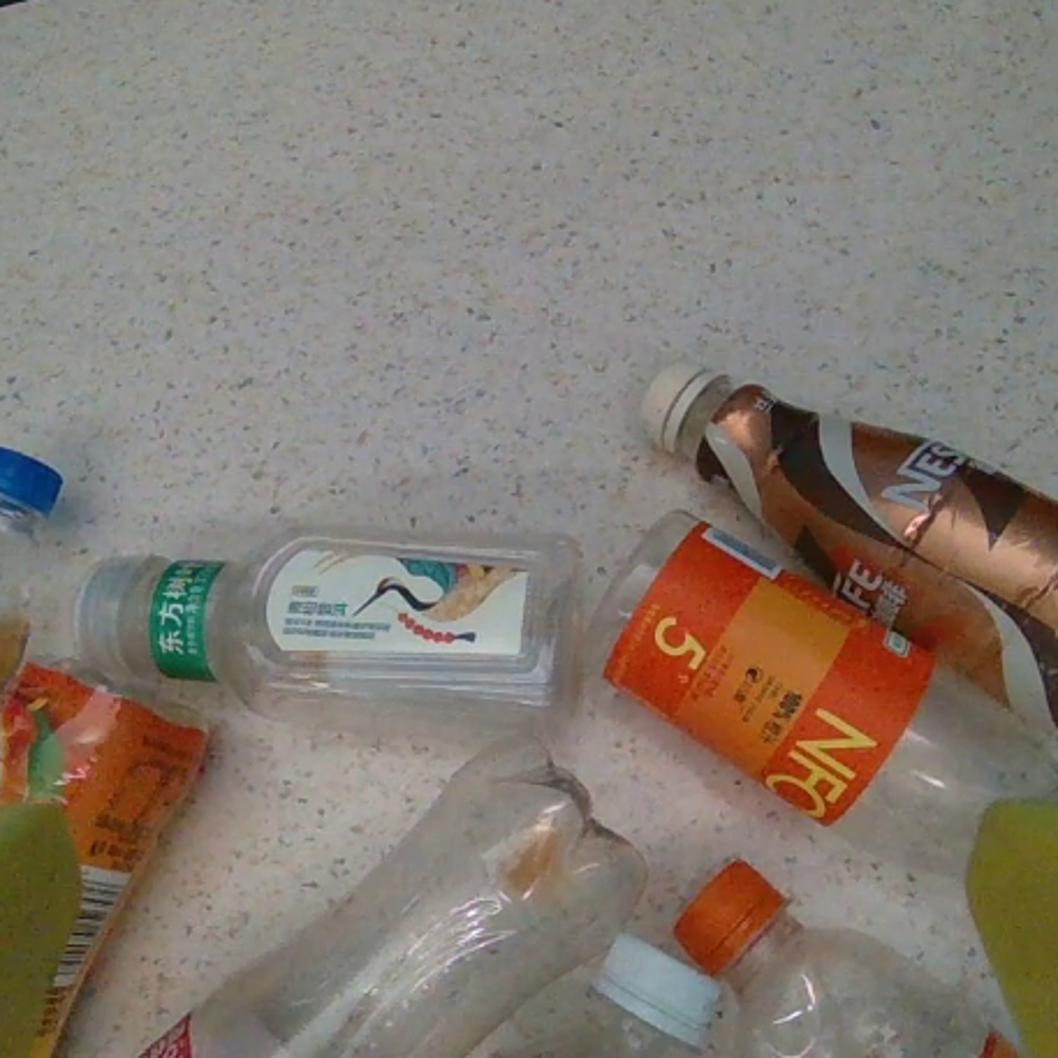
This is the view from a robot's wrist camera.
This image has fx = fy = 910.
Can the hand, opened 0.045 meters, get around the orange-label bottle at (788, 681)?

no

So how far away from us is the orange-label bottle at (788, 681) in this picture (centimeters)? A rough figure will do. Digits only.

24

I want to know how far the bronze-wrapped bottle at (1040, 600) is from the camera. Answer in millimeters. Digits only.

239

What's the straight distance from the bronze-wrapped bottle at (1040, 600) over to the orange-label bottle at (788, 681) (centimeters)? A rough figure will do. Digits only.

7

